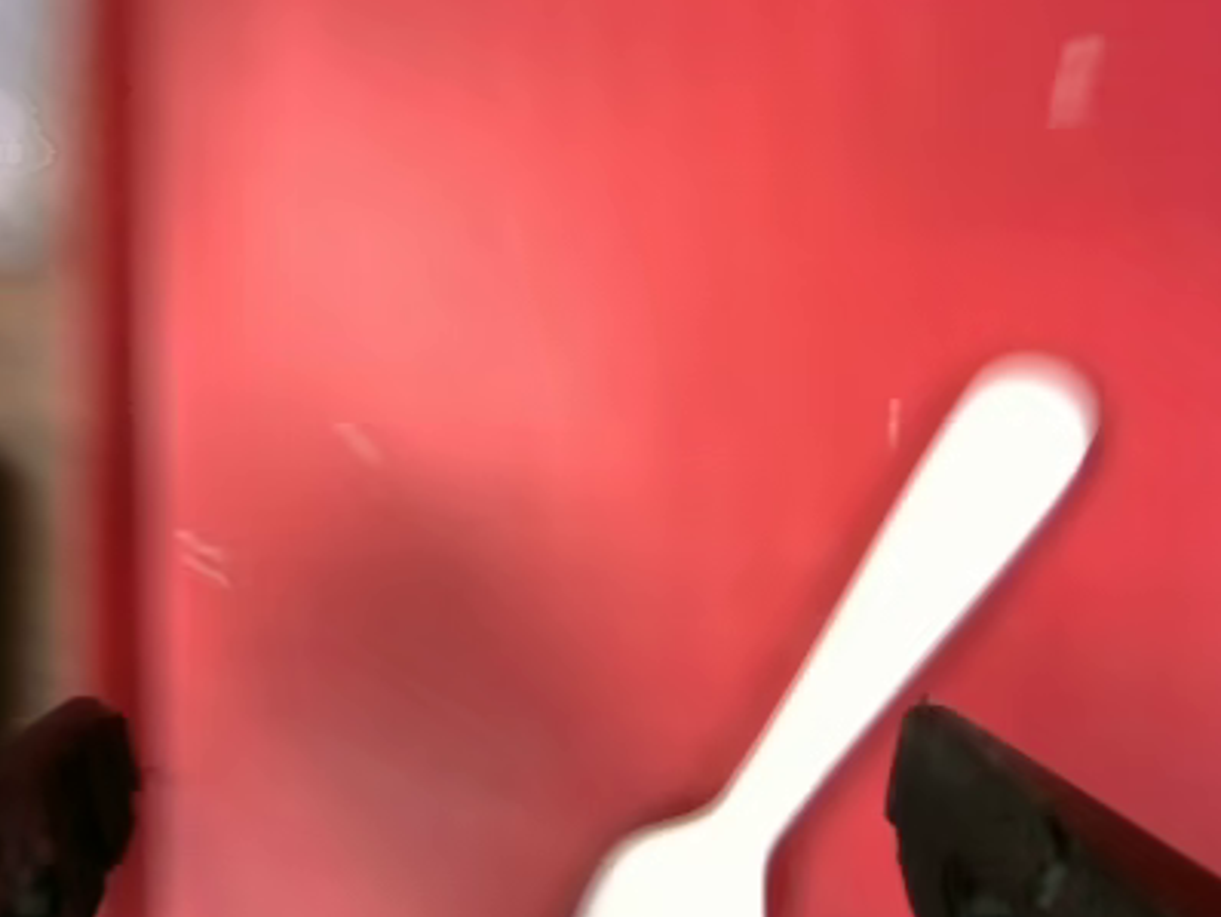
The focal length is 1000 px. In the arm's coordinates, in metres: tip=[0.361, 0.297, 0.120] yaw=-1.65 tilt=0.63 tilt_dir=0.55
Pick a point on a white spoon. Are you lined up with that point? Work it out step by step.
White spoon: pixel (682, 878)
Spot straight below the gripper: (739, 592)
Error right in the image ≈ -0.010 m
Error up in the image ≈ -0.058 m
Image right, in the arm's axes = (cos(yaw), sin(yaw)) = (cos(-1.65), sin(-1.65)) = (-0.079, -0.997)
Image up, in the arm's axes = (-sin(yaw), cos(yaw)) = (0.997, -0.079)
Move = error right × image right + error up × image up = -0.010 × (-0.079, -0.997) + (-0.058) × (0.997, -0.079) = (-0.057, 0.015) m
New position = tip + move = (0.361, 0.297) + (-0.057, 0.015) = (0.304, 0.312) m
Length of the move = √((-0.057)² + 0.015²) = 0.059 m
Lined up (within 0.02 m)? 0.059 ≥ 0.02, so no
